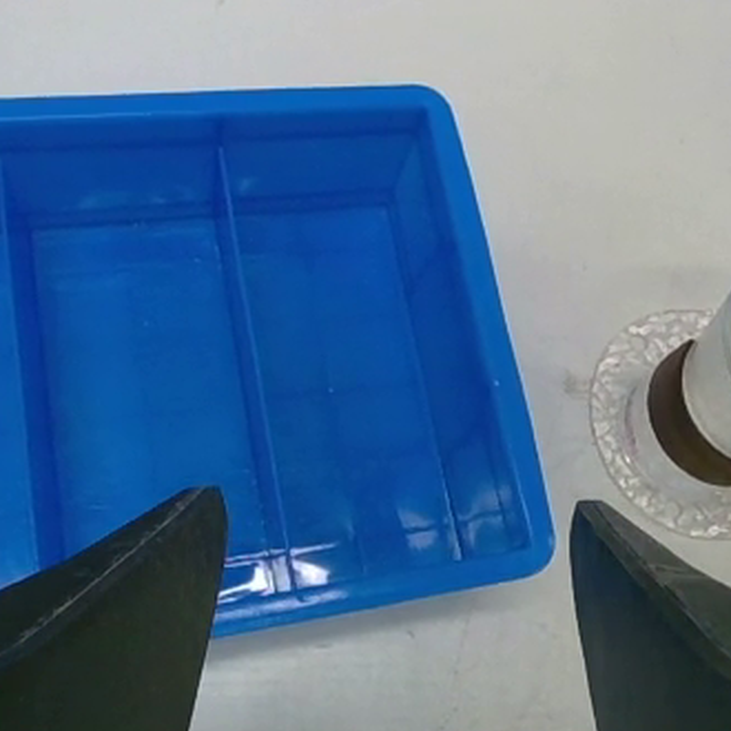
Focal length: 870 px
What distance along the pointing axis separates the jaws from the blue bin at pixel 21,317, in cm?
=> approx. 15.4 cm
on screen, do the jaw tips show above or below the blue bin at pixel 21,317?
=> below
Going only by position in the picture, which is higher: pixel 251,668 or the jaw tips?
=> the jaw tips
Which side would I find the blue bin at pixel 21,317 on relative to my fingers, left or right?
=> left
